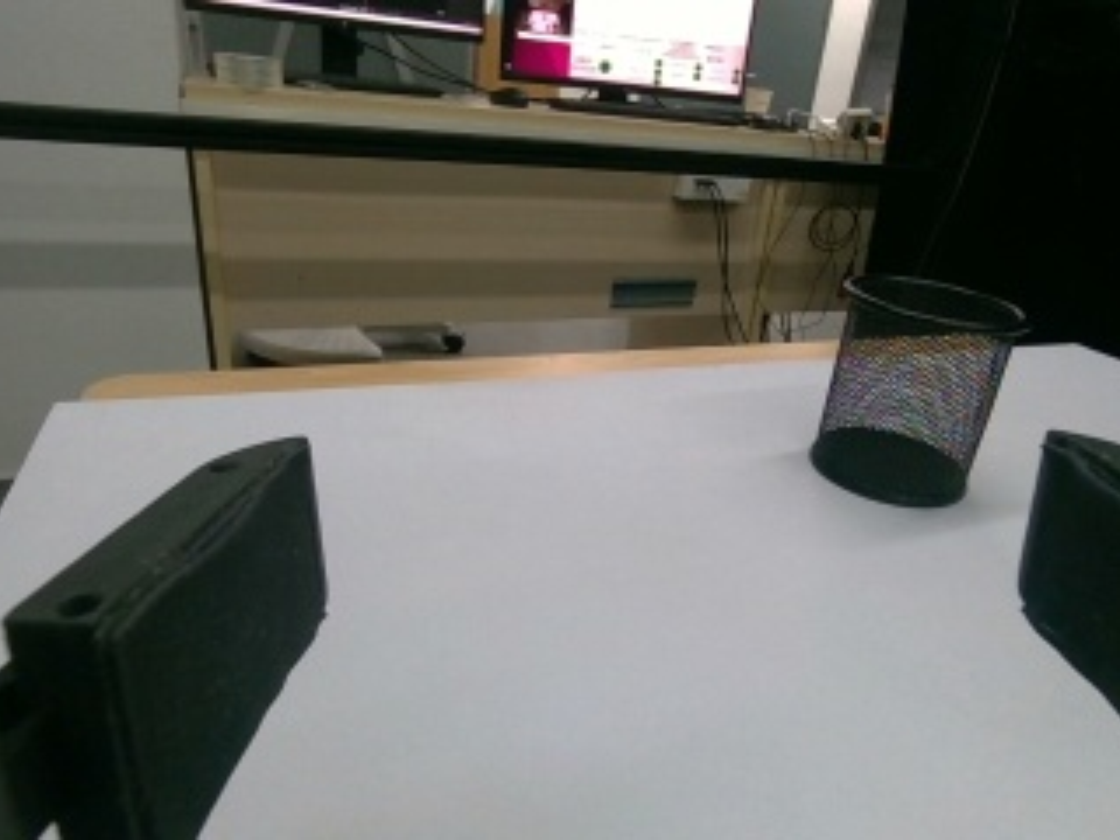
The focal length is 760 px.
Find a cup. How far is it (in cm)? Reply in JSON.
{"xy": [929, 341], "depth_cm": 34.9}
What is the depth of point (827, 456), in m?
0.401
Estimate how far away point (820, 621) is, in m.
0.290
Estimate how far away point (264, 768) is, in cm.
20.6
